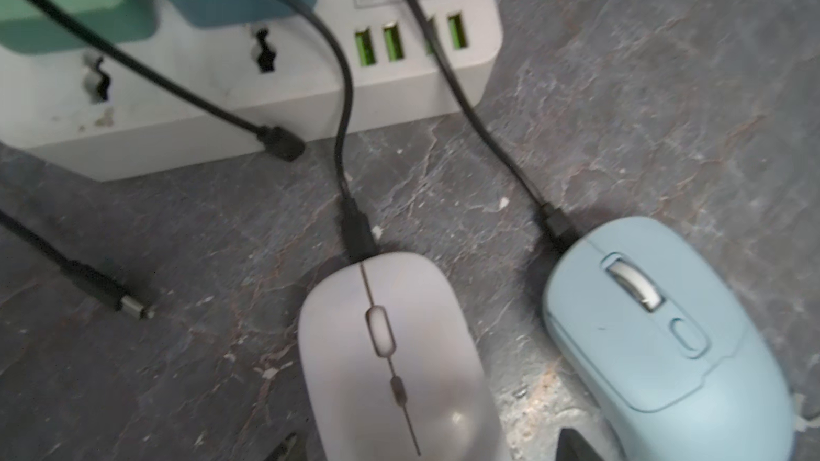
Q: Answer with one object name: which is closer to the gripper's fingertips, the light blue mouse located at column 665, row 361 or the white power strip located at column 247, row 78? Answer in JSON.
A: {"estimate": "light blue mouse"}
Q: Looking at the frame, which way is the white power strip located at column 247, row 78 from the white wireless mouse located at column 399, row 389, up or down? Answer in JSON.
A: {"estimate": "up"}
Q: For a robot that picked up the light blue mouse located at column 665, row 361, which way would it carry it to reach the white wireless mouse located at column 399, row 389, left or right in the frame? Answer in JSON.
A: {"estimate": "left"}
